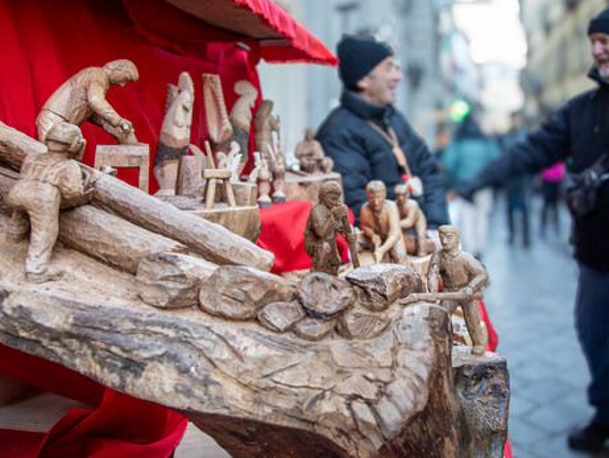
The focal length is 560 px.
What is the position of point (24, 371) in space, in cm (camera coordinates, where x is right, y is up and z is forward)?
(-104, -53, 214)

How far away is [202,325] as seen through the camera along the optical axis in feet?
4.70

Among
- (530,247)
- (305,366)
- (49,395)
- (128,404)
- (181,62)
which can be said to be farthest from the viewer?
(530,247)

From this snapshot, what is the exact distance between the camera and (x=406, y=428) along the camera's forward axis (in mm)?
1409

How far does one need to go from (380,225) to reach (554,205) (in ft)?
31.4

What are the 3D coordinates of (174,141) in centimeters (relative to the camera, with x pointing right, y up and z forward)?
(-52, 35, 226)

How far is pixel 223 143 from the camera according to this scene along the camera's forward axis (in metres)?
2.75

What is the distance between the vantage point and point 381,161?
333cm

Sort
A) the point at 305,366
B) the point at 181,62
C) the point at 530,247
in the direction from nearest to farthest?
the point at 305,366 < the point at 181,62 < the point at 530,247

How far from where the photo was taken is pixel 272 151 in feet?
9.56

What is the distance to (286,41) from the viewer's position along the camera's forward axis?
11.0 feet

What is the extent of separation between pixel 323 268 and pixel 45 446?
3.81 ft

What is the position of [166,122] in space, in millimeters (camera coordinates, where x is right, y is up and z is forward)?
(-562, 437, 2293)

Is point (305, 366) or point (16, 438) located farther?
point (16, 438)

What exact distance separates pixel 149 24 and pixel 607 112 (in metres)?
2.51

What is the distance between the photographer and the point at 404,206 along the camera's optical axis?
2749 millimetres

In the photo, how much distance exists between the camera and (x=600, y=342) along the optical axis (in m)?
3.39

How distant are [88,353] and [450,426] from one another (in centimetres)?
98

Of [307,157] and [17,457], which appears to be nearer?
[17,457]

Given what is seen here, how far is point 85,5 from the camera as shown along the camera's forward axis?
2280 mm

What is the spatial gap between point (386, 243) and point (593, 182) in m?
1.39

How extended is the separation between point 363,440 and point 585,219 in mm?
2393
